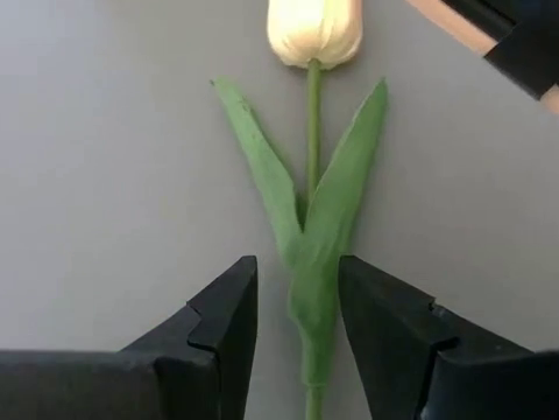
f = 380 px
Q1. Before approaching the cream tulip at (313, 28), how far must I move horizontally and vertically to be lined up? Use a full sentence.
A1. The end effector points straight at the cream tulip at (313, 28) after shifting 0.3 inches right and 2.8 inches up.

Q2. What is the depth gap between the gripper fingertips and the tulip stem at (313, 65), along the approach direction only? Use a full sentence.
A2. The forward distance from the fingertips along the approach axis to the tulip stem at (313, 65) is 2.0 inches.

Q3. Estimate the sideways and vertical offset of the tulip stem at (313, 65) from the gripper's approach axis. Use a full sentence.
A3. To line the gripper up with the tulip stem at (313, 65) in its own frame, it should move 0.3 inches right and 2.3 inches up.

